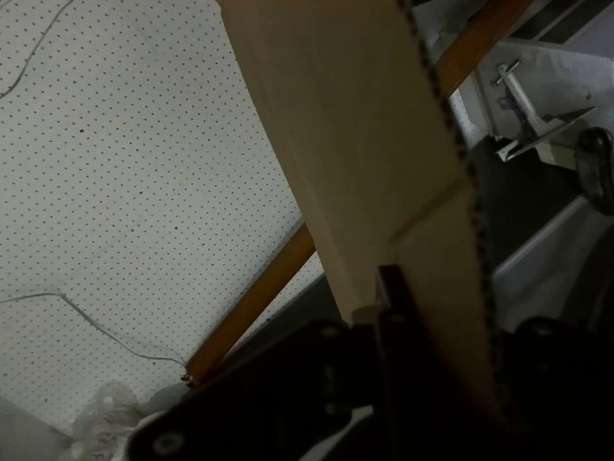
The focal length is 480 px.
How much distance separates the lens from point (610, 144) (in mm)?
1096

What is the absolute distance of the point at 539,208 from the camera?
142.6 cm

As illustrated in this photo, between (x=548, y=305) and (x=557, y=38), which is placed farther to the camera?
(x=548, y=305)

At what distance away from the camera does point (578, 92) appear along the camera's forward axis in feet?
4.109

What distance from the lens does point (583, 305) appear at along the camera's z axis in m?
1.465

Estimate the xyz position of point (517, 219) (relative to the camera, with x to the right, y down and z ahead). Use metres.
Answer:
(0.637, -0.033, 1.441)

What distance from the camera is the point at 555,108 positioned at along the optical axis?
4.499ft

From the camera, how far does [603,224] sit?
1440mm

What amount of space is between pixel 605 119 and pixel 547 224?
314mm

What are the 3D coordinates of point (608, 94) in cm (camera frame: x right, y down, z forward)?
(75.0, -33.9, 117.9)

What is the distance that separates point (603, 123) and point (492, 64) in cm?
35.0

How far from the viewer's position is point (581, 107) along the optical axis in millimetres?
1286

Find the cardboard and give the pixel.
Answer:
(351,125)

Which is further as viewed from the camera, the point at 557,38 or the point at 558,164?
the point at 558,164

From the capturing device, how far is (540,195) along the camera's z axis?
4.788ft

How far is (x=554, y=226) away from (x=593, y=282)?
25.2cm

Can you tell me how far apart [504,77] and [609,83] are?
30.6 cm
